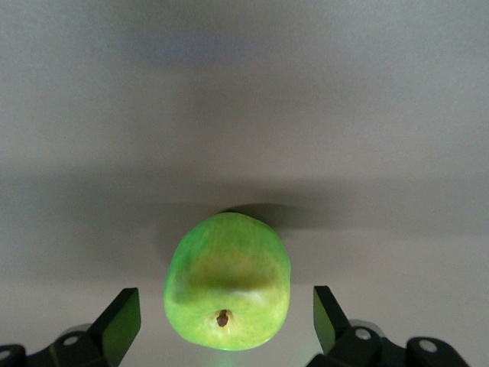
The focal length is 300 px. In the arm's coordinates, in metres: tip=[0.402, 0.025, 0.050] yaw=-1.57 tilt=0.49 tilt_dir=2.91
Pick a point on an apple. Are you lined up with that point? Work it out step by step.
Apple: at (227, 282)
Where the gripper would land: (226, 292)
Gap right in the image ≈ 0.001 m
Gap up in the image ≈ 0.013 m
Image right, in the arm's axes = (cos(yaw), sin(yaw)) = (cos(-1.57), sin(-1.57)) = (0.001, -1.000)
Image up, in the arm's axes = (-sin(yaw), cos(yaw)) = (1.000, 0.001)
Move = gap right × image right + gap up × image up = 0.001 × (0.001, -1.000) + 0.013 × (1.000, 0.001) = (0.013, -0.001) m
New position = tip + move = (0.402, 0.025) + (0.013, -0.001) = (0.415, 0.024) m
Distance to move = √(0.013² + (-0.001)²) = 0.013 m
Lined up (within 0.02 m)? 0.013 < 0.02, so yes
